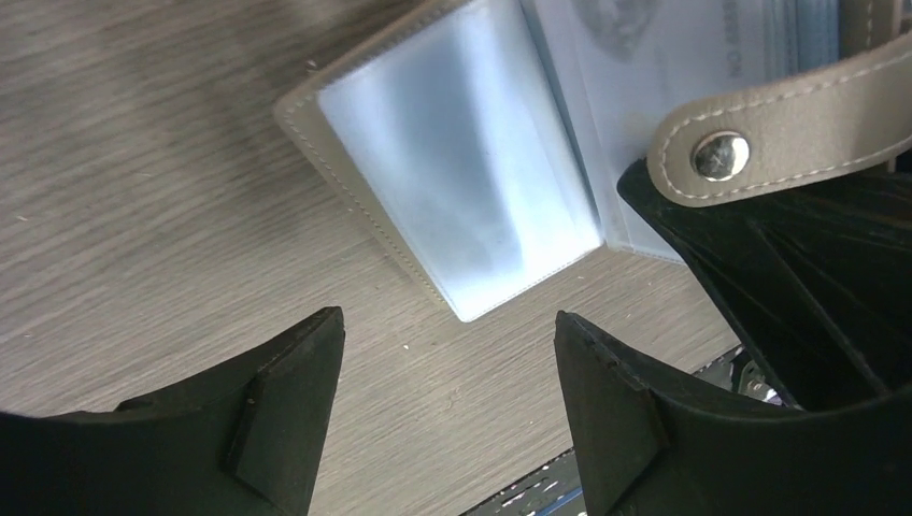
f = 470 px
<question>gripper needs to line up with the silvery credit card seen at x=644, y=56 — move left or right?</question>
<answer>right</answer>
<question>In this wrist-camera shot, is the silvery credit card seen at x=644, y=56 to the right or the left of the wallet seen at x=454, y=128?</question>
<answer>right</answer>
